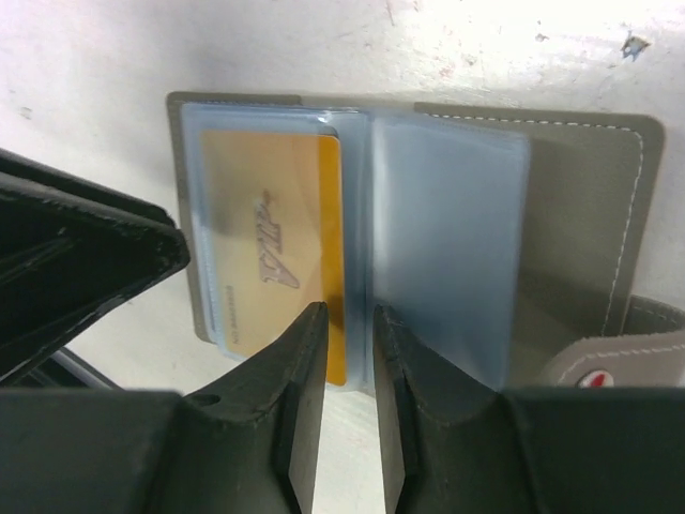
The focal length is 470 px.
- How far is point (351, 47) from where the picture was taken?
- 5.4 inches
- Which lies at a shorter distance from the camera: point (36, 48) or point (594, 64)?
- Point (594, 64)
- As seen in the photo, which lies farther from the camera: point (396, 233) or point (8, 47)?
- Point (8, 47)
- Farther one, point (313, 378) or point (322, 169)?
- Point (322, 169)
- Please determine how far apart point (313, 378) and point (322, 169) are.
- 2.4 inches
